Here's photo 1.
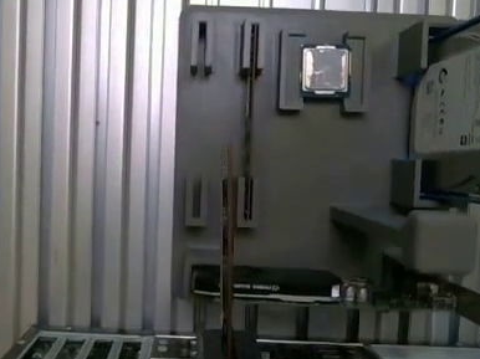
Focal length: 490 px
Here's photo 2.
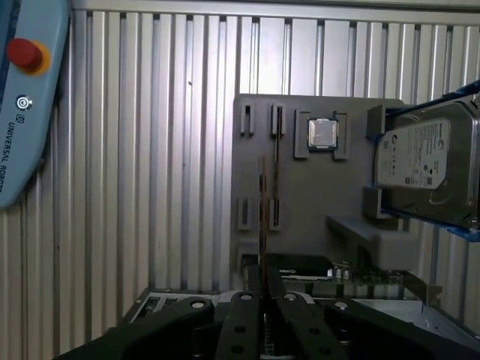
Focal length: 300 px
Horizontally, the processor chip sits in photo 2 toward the right.
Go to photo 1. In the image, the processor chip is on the right.
